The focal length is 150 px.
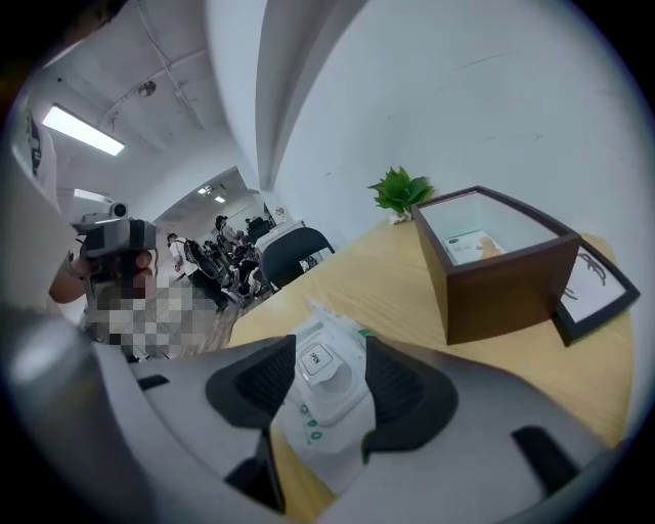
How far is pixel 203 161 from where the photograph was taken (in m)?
2.057

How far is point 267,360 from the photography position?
2.56 inches

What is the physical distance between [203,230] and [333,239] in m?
4.390

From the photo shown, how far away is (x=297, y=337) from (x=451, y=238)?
0.285 meters

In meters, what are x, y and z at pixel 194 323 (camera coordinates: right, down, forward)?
(-2.656, 1.225, 2.348)

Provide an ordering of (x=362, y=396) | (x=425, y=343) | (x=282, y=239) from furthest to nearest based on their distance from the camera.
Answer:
(x=282, y=239)
(x=425, y=343)
(x=362, y=396)

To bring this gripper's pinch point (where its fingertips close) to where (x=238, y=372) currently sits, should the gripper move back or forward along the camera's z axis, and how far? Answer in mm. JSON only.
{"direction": "back", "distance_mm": 59}

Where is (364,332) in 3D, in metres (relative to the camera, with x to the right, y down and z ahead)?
(0.039, 0.079, 0.163)

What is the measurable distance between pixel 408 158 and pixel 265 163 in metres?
1.610

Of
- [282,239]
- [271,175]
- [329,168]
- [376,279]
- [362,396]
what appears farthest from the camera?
[271,175]

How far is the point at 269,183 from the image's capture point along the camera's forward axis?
2266mm

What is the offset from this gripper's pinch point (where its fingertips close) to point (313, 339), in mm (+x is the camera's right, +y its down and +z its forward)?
(-13, 41, 69)

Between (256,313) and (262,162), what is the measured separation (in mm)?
1593

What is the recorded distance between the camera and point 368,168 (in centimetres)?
48.9

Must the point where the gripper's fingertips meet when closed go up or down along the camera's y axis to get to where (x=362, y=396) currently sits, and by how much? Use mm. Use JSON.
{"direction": "down", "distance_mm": 61}

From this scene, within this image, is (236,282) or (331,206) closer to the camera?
(331,206)

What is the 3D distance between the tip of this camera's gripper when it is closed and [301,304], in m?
0.234

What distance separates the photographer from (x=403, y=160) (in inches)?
14.15

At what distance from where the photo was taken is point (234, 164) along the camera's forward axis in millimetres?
2304

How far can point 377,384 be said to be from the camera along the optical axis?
0.079 m

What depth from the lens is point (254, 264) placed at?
219.3 centimetres

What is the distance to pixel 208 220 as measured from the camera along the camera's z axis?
3.626 m

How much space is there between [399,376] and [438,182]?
429mm

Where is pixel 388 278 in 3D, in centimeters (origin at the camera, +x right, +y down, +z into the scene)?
(10.6, 3.1, 27.0)

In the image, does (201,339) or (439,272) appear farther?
(201,339)

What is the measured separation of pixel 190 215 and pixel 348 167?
4.919 metres

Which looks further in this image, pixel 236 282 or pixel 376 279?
pixel 236 282
